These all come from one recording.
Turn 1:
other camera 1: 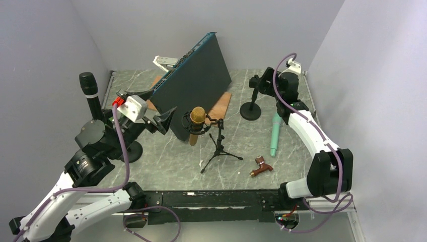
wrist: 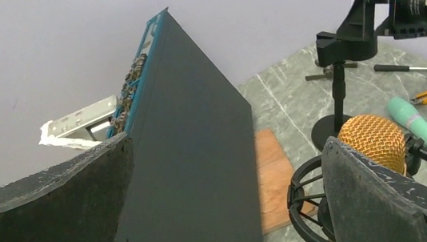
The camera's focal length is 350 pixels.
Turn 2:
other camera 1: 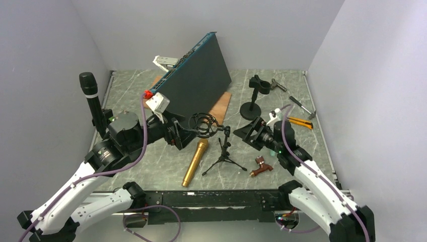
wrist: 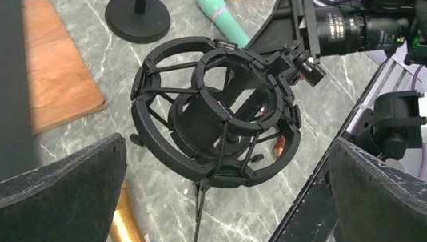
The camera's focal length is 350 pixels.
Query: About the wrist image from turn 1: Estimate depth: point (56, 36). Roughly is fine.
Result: 63 cm
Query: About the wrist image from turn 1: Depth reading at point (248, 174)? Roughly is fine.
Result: 61 cm
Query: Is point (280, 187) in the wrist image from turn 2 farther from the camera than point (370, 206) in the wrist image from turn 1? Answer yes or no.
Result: yes
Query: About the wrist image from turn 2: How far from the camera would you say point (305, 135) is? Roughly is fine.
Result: 59 cm
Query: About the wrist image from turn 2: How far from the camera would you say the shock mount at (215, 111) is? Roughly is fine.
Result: 16 cm
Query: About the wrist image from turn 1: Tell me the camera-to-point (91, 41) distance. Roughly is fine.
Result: 67 cm
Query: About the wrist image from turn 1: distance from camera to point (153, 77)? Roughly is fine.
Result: 50 cm
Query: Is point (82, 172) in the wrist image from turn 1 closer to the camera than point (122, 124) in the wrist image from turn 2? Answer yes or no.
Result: yes
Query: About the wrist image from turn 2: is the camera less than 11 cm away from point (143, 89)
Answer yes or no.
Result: no
